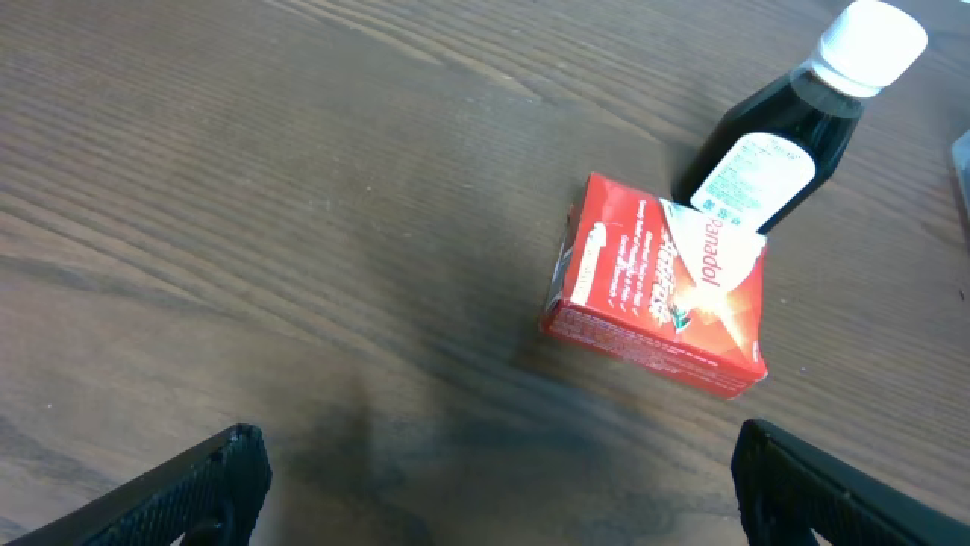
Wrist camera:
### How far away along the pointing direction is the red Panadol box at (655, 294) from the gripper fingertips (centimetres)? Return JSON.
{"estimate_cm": 10.1}

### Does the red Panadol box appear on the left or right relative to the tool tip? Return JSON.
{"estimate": "right"}

